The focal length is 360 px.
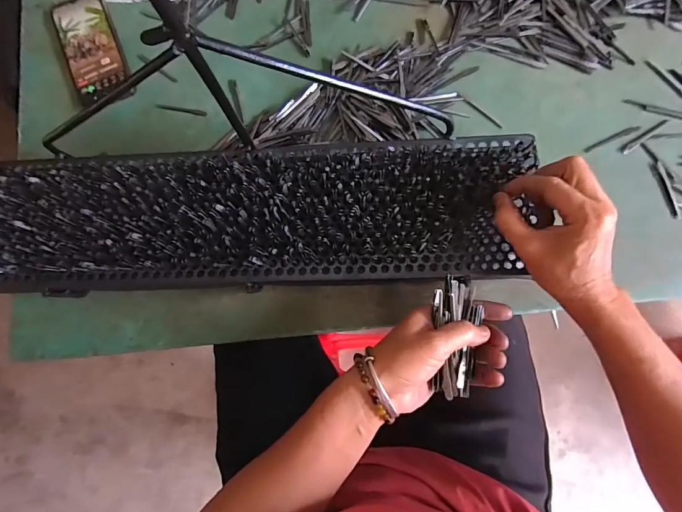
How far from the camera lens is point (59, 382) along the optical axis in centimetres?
97.9

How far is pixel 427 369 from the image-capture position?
0.291 meters

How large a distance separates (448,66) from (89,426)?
1226 millimetres

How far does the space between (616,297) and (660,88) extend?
0.310 metres

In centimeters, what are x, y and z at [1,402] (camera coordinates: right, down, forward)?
(-92.7, 39.8, 95.3)

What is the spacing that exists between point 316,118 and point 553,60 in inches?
11.79

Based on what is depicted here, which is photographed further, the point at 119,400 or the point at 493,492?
the point at 119,400

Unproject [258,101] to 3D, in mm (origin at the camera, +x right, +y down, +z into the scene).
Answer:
(-109, -201, 456)

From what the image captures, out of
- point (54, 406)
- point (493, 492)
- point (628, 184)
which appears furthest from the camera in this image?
point (54, 406)

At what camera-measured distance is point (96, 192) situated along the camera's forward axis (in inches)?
14.10

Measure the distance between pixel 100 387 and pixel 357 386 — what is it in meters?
1.033

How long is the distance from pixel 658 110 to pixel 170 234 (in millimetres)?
571

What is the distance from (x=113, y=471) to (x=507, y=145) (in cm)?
126.7

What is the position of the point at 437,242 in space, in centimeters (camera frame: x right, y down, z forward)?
(9.3, -1.4, 36.2)

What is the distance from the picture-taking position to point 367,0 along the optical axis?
46.7 cm

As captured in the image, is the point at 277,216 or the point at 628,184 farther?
the point at 628,184

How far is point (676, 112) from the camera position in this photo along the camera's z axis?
439 millimetres

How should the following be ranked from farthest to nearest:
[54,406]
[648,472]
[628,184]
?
[54,406], [628,184], [648,472]

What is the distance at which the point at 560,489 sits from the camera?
3.302 ft

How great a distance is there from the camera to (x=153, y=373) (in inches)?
40.59

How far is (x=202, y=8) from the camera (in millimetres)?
473

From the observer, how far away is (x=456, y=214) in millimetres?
372

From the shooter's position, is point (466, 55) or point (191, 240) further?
point (466, 55)
